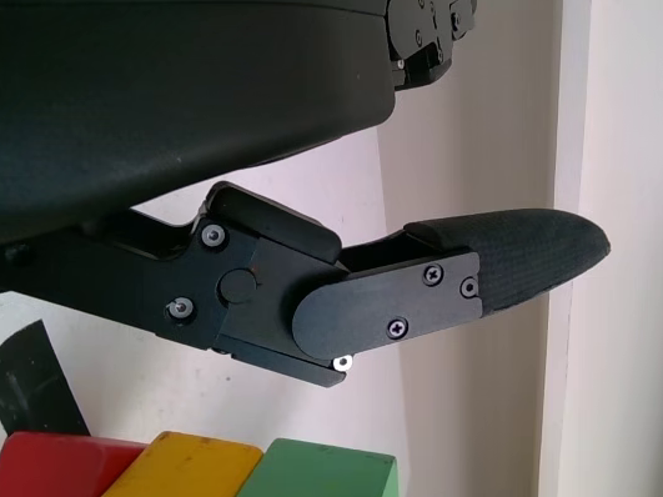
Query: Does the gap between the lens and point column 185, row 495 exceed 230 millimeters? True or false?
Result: false
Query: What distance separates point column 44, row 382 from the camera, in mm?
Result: 202 millimeters
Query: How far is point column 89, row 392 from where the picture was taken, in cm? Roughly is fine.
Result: 23 centimeters
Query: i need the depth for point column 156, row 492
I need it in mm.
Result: 167 millimeters
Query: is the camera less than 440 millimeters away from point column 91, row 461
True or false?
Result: true
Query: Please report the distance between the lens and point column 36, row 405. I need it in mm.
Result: 200 millimeters
